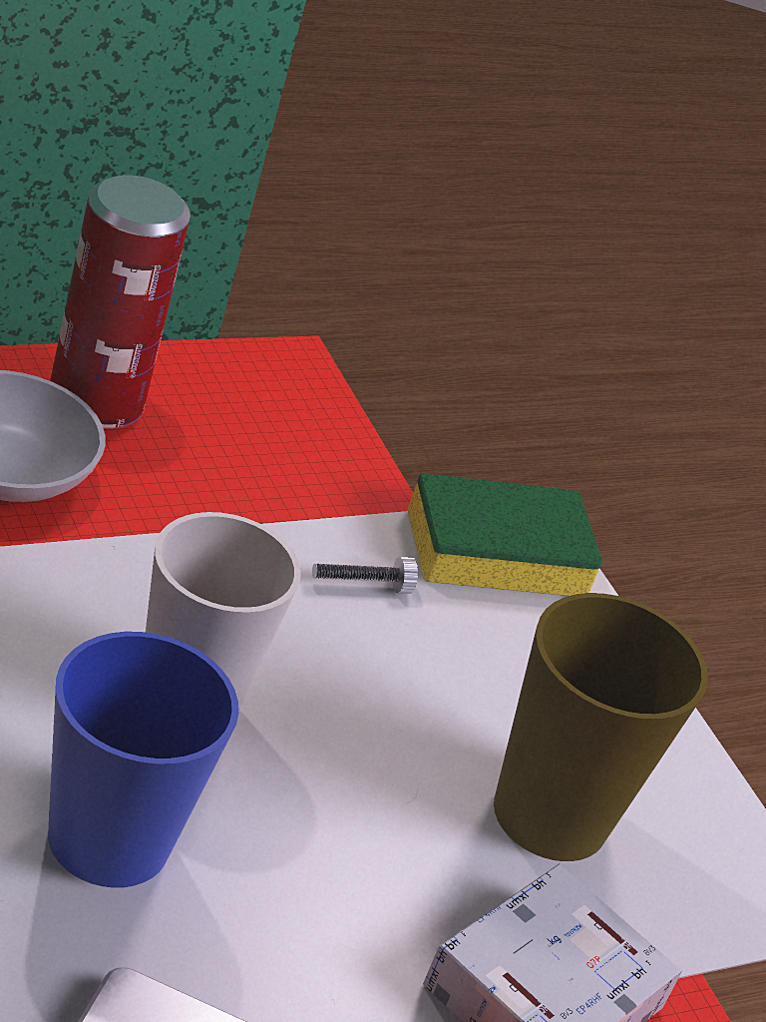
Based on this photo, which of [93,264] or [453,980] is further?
[93,264]

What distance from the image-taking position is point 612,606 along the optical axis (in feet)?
3.413

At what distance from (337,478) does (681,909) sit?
0.323 metres

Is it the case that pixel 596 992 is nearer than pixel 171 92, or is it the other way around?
pixel 596 992

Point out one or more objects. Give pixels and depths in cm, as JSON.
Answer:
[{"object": "cup", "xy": [223, 577], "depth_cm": 105.1}]

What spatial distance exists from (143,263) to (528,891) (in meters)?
0.380

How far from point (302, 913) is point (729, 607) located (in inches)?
58.00

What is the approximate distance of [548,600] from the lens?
3.940 feet

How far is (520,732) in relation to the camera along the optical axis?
1.026m

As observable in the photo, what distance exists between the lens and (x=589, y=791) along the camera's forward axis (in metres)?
1.015

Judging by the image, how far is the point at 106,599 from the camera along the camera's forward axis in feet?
3.646

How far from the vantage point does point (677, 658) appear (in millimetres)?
1034

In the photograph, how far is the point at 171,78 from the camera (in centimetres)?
135.3

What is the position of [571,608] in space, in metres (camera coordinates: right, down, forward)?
(0.086, 0.045, 1.032)

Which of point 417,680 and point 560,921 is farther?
point 417,680

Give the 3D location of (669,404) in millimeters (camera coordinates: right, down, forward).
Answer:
(342, -127, 2677)

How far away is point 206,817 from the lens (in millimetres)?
1016

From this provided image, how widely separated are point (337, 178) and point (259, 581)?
1898 millimetres
